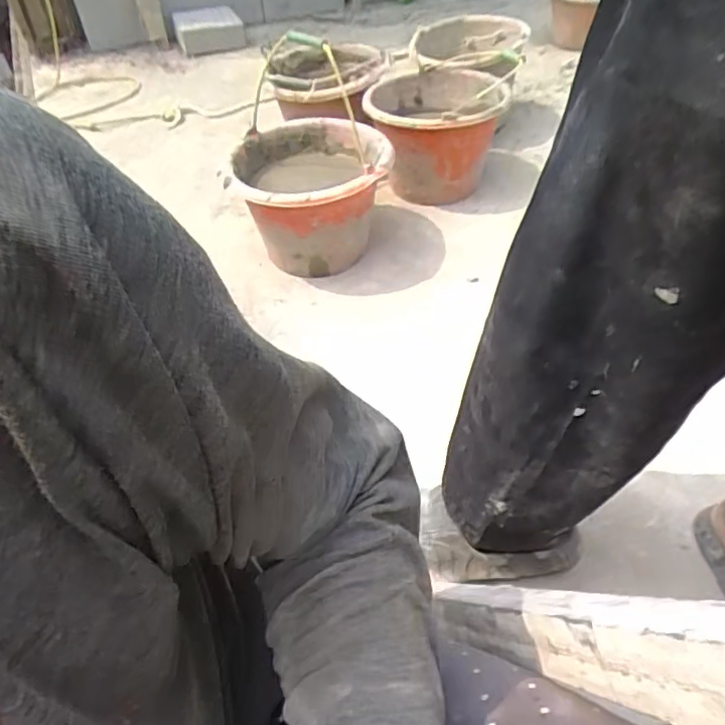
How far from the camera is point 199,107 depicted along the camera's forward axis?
5.728 feet

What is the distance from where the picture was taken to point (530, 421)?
0.443 meters

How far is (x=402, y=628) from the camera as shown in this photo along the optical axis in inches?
10.36

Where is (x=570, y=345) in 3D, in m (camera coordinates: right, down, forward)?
(0.137, -0.011, 0.391)

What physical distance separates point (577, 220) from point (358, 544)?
0.216 m

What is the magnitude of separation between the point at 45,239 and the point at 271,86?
49.37 inches

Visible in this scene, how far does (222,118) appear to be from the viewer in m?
1.618

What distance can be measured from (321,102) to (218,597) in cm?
109.7

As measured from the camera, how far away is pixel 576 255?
0.352 m

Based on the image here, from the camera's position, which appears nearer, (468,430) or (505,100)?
(468,430)

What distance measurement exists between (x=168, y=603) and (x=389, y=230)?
44.09 inches

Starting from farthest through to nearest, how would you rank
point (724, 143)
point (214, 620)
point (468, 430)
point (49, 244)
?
point (468, 430)
point (214, 620)
point (724, 143)
point (49, 244)

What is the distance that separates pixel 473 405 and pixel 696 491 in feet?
1.526

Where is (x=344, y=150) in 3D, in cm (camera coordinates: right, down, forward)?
(-3.3, -40.1, 112.1)

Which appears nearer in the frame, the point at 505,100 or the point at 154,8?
the point at 505,100

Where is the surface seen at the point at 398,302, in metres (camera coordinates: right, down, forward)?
(0.068, -0.114, 1.123)

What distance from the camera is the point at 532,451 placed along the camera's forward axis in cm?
46.4

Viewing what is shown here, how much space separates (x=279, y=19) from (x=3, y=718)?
99.26 inches

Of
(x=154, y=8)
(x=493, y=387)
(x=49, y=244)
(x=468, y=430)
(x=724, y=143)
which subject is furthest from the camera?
(x=154, y=8)

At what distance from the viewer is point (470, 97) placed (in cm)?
122.0

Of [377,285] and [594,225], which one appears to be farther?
[377,285]

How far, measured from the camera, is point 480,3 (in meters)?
2.287

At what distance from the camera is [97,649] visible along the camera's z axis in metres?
0.167
